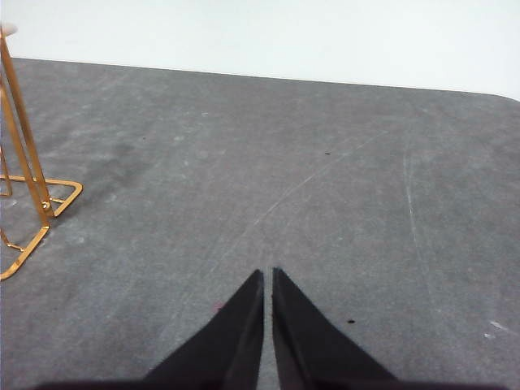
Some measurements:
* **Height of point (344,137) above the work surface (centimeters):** 0.0
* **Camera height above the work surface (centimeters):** 21.0
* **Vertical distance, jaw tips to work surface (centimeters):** 11.6
